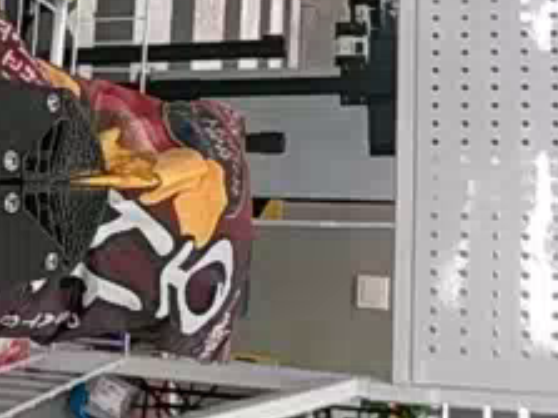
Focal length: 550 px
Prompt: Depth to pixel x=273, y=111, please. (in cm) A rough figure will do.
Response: Roughly 227 centimeters from the viewpoint.

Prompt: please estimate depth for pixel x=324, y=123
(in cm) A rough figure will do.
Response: Looks like 222 centimeters.

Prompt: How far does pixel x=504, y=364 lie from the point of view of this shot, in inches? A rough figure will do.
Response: The depth is 18 inches.

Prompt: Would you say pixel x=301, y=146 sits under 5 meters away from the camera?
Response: yes

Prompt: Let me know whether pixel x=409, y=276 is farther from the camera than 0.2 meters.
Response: yes

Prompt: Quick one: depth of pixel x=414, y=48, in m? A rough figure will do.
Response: It's about 0.48 meters away.

